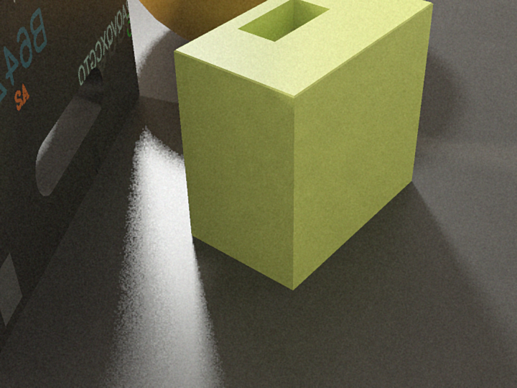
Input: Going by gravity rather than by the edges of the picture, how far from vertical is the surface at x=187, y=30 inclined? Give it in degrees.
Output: 33
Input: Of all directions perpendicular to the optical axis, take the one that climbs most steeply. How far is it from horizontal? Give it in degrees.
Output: 52
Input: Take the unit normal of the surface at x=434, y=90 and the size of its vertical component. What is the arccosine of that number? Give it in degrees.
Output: 0
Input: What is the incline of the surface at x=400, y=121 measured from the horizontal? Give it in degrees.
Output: 90
